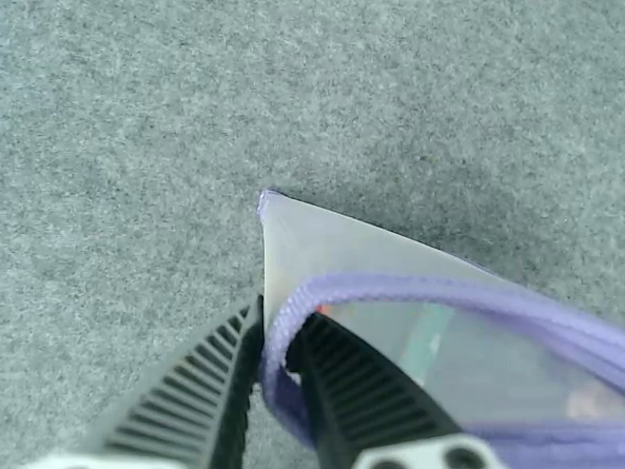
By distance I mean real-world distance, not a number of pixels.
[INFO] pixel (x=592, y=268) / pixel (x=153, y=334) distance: 29.6 cm.
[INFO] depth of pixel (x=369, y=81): 32.0 cm.
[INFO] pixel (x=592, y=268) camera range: 33.6 cm.
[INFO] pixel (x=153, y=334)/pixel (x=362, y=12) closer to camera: Pixel (x=153, y=334).
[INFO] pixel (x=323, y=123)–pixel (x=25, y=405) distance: 24.1 cm.
